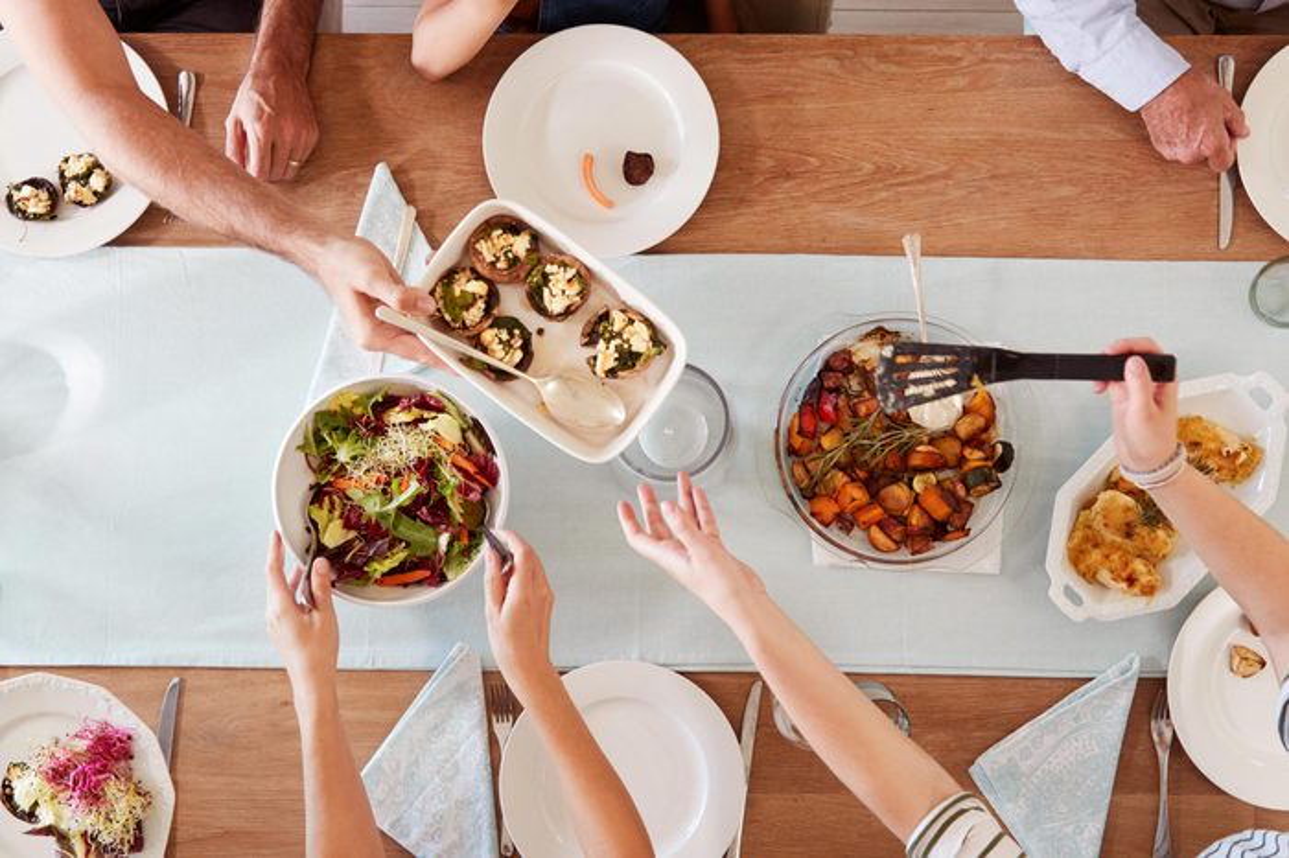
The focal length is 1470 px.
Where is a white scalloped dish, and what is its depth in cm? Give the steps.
Location: (1183, 566)
Endpoints: (1061, 610), (1280, 385)
Size in the image = sqrt((1280 - 1061)^2 + (610 - 385)^2) = 314 px
Real size ≈ 35.0 cm
Distance = focal length * real size / size in the image = 1470 * 35.0 / 314 = 163.9 cm
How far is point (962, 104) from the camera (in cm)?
177.0
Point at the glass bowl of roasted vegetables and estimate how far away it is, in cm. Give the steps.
Location: (890, 453)
Endpoints: (792, 374), (984, 531)
Size in the image = sqrt((984 - 792)^2 + (531 - 374)^2) = 248 px
Real size ≈ 27.5 cm
Distance = focal length * real size / size in the image = 1470 * 27.5 / 248 = 163.0 cm
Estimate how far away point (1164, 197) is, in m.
1.752
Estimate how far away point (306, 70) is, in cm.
178.3
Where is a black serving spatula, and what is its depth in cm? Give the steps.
Location: (987, 363)
Endpoints: (877, 374), (1175, 359)
Size in the image = sqrt((1175 - 877)^2 + (374 - 359)^2) = 298 px
Real size ≈ 30.5 cm
Distance = focal length * real size / size in the image = 1470 * 30.5 / 298 = 150.5 cm
